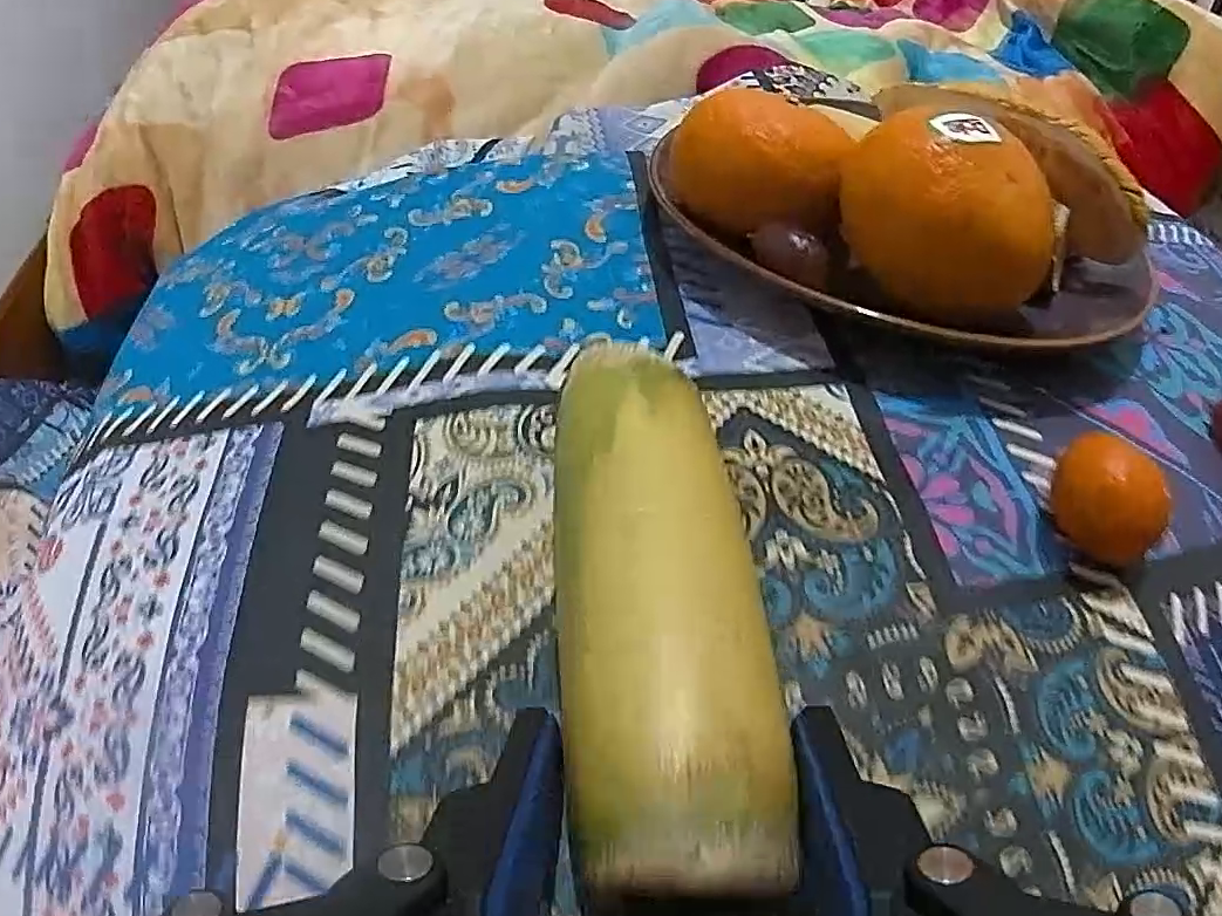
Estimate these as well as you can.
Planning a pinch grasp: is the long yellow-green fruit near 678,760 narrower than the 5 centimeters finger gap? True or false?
True

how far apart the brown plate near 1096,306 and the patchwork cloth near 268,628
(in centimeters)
26.7 centimeters

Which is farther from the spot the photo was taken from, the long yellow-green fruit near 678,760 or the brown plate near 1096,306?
The brown plate

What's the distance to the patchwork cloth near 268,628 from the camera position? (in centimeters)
14.3 centimeters

